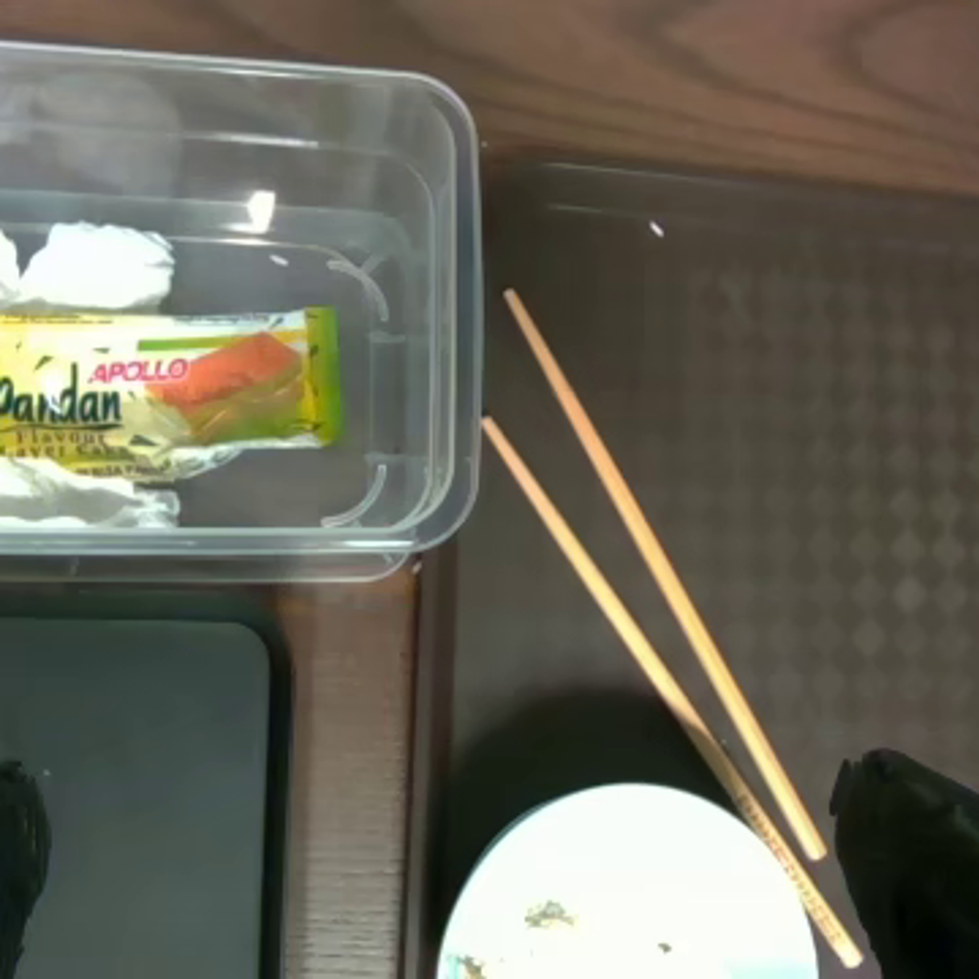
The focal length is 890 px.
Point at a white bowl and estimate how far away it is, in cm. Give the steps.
Location: (629, 885)
Edge pixels: (469, 881), (789, 881)
Apparent size = 789 - 469 = 320 px
Real size ≈ 10.2 cm
Distance from the camera = focal length * real size / apparent size = 890 * 10.2 / 320 = 28.4 cm
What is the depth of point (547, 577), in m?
0.329
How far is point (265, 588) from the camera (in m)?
0.316
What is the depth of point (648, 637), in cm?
33.0
